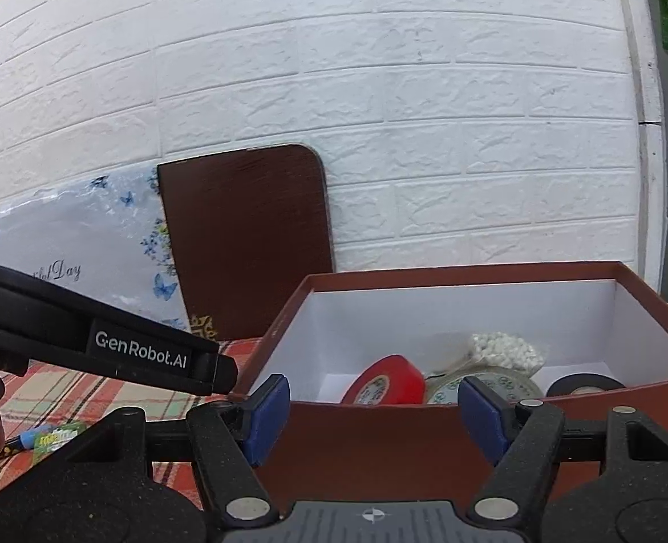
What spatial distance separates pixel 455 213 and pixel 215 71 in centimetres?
36.0

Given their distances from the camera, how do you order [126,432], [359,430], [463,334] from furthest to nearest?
[463,334], [359,430], [126,432]

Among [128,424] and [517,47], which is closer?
[128,424]

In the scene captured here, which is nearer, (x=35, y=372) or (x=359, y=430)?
(x=359, y=430)

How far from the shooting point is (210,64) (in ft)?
1.540

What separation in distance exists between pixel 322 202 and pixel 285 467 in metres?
0.349

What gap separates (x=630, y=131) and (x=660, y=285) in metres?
0.257

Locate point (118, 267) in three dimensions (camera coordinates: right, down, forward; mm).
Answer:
(-289, -7, 515)

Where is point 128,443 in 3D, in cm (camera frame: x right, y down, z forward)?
(-4.2, 3.4, 7.3)

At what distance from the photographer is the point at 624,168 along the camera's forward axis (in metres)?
0.517

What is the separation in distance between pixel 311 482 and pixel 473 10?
56.1 cm

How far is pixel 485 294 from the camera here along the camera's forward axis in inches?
13.24

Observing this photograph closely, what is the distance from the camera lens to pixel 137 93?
0.474 metres

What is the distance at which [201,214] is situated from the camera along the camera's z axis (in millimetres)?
502

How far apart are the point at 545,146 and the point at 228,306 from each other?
475mm

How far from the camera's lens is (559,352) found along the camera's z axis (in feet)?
1.098

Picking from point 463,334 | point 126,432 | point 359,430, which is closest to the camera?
point 126,432

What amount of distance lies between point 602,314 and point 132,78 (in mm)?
598

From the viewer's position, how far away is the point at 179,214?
0.501 meters

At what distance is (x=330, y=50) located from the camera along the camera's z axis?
0.475m

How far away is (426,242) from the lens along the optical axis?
1.796 feet

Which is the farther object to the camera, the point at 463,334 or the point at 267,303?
the point at 267,303

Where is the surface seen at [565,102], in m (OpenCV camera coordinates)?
(0.315, -0.240, 0.495)
